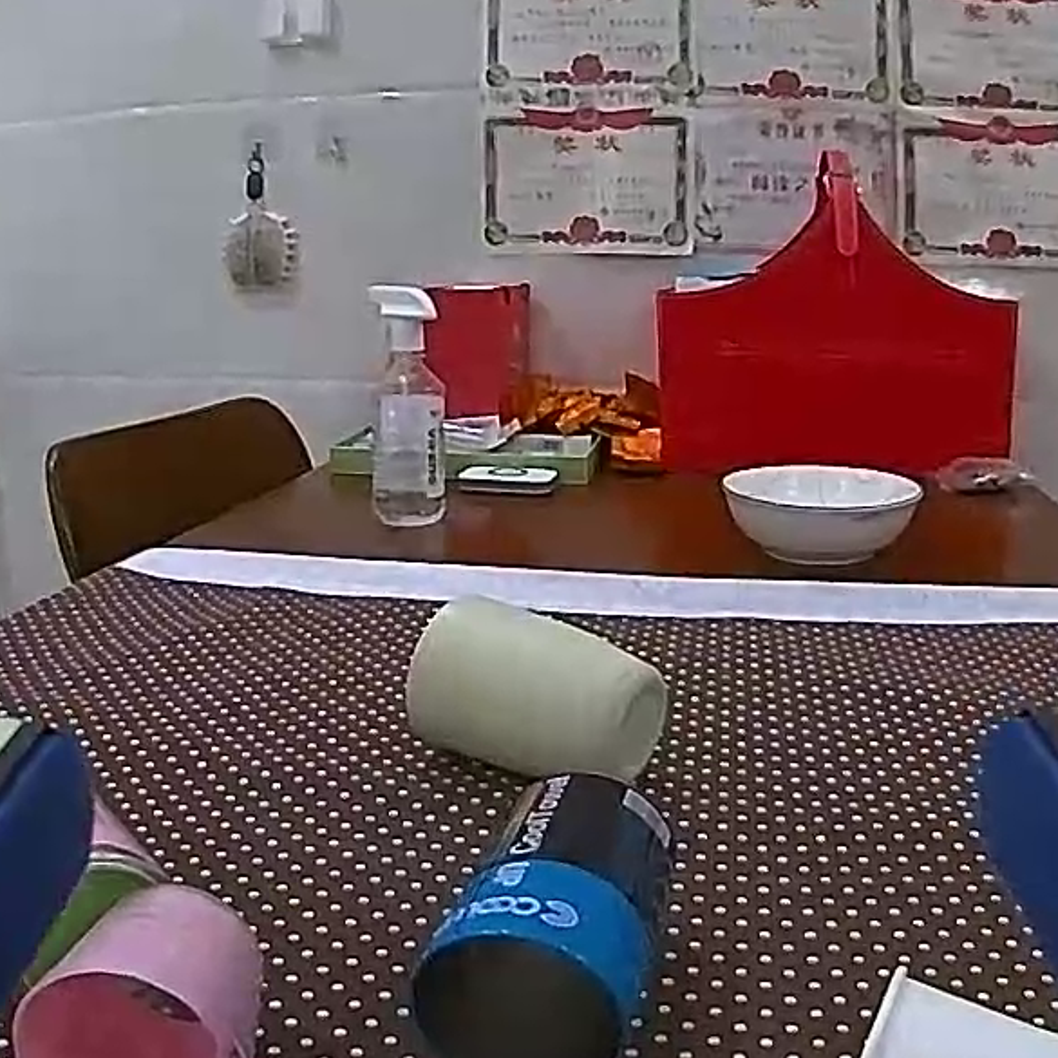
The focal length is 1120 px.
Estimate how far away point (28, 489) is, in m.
1.66
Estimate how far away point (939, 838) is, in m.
0.45
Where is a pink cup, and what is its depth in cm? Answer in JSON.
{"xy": [132, 1042], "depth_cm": 27.2}
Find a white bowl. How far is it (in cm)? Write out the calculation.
Pixel: (805, 510)
Edges: (733, 515), (912, 515)
Span in pixels = 912 - 733 = 179 px
Real span ≈ 14.8 cm
Depth = focal length * real span / span in pixels = 1120 * 14.8 / 179 = 92.6 cm
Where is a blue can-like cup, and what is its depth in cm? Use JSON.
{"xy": [534, 968], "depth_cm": 29.2}
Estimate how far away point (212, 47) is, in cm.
151.7
